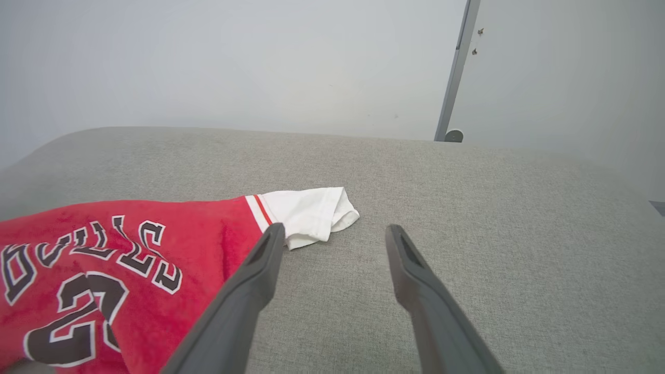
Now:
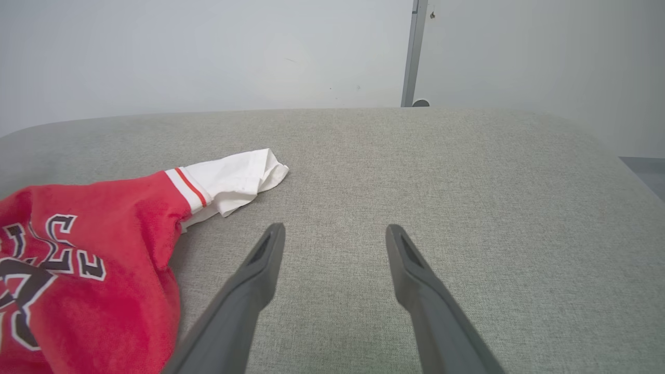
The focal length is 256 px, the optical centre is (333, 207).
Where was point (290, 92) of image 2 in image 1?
[328, 115]
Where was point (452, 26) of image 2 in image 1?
[493, 63]
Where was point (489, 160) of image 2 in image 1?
[527, 209]
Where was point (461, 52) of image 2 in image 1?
[499, 88]
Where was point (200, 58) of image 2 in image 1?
[248, 78]
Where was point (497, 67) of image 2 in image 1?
[535, 105]
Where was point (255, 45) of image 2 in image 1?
[300, 70]
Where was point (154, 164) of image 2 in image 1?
[207, 182]
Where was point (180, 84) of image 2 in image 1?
[226, 100]
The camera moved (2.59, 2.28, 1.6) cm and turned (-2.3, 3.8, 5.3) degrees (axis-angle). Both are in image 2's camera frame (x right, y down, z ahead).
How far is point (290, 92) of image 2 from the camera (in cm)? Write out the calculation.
Same point in image 1: (328, 115)
Lens distortion: small
Without the rotation = (328, 115) rotated by (2.3, -3.8, -5.3) degrees = (302, 104)
Shift in x = 302 - 290 = 12 px
Pixels from centre = 302 - 333 = -31 px
Depth = (focal length · move right - pixels from centre · move ahead) / shift = (256 · 2.59 - (-31) · 1.6) / 12 = (663.04 - (-49.6)) / 12 = 712.64 / 12 = 59.4 cm
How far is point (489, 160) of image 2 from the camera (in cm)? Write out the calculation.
Same point in image 1: (527, 209)
Lens distortion: small
Without the rotation = (527, 209) rotated by (2.3, -3.8, -5.3) degrees = (501, 182)
Shift in y = 182 - 160 = 22 px
Pixels from centre = 182 - 207 = -25 px
Depth = (focal length · move down - pixels from centre · move ahead) / shift = (256 · 2.28 - (-25) · 1.6) / 22 = (583.68 - (-40)) / 22 = 623.68 / 22 = 28.3 cm
